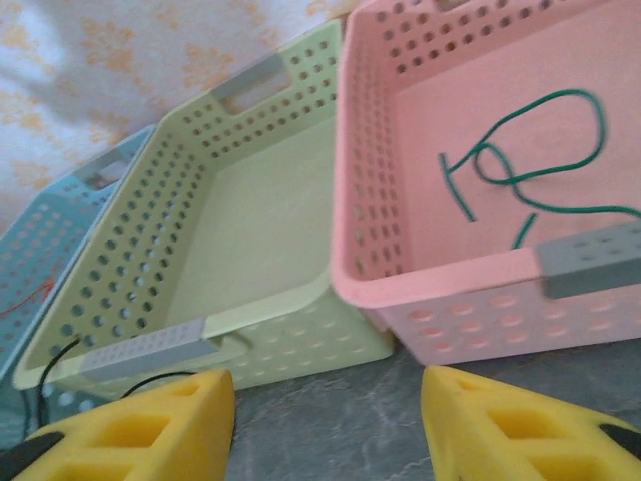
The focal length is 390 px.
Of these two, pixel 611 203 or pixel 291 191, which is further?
pixel 291 191

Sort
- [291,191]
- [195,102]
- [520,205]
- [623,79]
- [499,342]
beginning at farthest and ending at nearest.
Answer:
[195,102] > [291,191] > [623,79] > [520,205] > [499,342]

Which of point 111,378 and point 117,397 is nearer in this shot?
point 111,378

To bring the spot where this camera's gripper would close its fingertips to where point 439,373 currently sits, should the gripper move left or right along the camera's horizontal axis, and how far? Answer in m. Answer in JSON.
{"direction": "right", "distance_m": 0.024}

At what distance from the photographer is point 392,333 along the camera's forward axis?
0.658ft

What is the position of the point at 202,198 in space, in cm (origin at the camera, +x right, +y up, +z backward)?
(-12.8, 4.0, -41.2)

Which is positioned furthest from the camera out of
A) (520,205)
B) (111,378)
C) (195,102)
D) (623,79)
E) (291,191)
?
(195,102)

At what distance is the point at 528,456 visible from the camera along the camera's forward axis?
0.057 meters

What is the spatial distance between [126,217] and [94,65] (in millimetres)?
175

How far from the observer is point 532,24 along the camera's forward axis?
12.30 inches

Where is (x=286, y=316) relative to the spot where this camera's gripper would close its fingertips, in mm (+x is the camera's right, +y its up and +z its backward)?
(-15, 5, -55)

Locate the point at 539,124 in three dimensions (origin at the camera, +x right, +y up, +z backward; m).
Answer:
(0.139, 0.073, -0.251)

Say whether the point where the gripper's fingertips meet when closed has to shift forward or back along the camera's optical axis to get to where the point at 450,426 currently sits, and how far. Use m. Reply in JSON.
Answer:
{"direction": "back", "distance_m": 0.019}

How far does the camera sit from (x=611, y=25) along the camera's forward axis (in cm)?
27.7

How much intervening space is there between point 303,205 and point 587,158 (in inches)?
7.77

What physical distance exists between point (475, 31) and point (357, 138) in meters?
0.189

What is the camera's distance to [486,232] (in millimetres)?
220

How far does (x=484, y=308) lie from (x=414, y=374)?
0.072m

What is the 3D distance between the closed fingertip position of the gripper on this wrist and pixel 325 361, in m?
0.114

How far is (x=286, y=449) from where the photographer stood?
20.3 centimetres

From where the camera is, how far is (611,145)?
0.216m

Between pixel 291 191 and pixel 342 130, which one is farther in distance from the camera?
pixel 291 191

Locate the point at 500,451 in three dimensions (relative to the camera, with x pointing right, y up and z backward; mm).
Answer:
(26, -32, -58)

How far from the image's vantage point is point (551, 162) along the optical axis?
0.750ft

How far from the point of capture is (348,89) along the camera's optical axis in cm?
23.9

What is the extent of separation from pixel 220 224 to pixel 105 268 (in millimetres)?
109

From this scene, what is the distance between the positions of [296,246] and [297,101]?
0.166 metres
